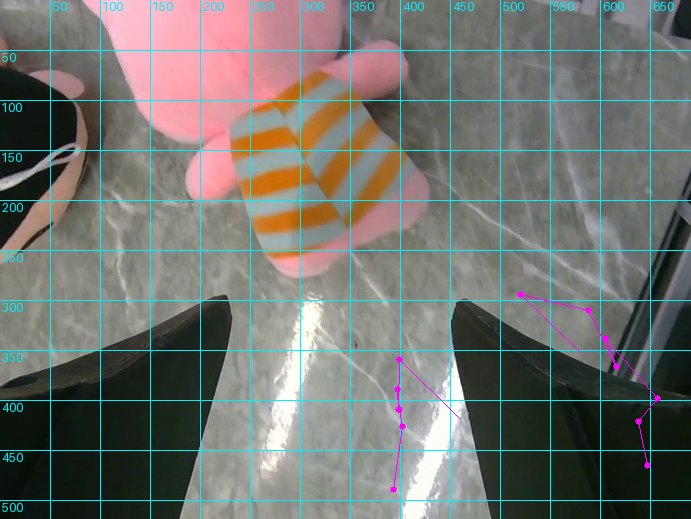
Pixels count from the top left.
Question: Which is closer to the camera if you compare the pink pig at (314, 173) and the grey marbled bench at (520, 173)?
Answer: the pink pig

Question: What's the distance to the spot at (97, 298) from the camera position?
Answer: around 29.0 centimetres

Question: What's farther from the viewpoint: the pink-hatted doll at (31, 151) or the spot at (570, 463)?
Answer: the pink-hatted doll at (31, 151)

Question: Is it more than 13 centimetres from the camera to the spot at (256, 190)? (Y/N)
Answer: Y

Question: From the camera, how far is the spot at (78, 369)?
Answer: around 8.5 centimetres

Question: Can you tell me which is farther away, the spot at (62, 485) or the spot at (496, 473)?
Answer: the spot at (496, 473)

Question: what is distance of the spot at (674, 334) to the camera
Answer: around 24.3 centimetres

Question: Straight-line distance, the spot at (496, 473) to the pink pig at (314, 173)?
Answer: around 13.4 centimetres

